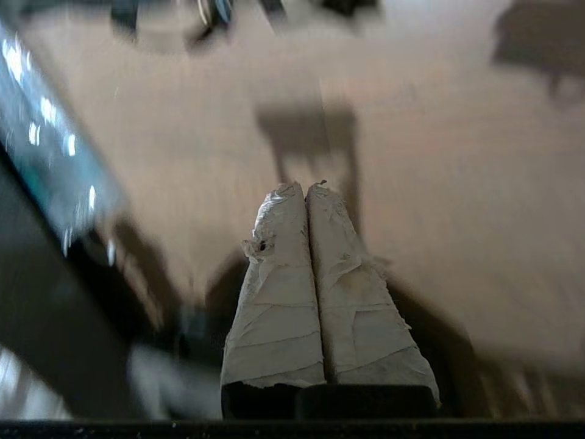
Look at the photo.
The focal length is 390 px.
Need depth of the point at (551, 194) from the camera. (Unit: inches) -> Roughly 17.3 in.
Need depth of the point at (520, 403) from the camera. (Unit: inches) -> Roughly 25.8 in.
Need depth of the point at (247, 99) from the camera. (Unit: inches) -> Roughly 20.2 in.
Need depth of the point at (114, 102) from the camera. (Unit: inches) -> Roughly 24.1 in.
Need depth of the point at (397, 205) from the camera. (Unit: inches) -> Roughly 20.6 in.
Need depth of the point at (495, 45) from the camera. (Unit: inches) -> Roughly 14.8 in.
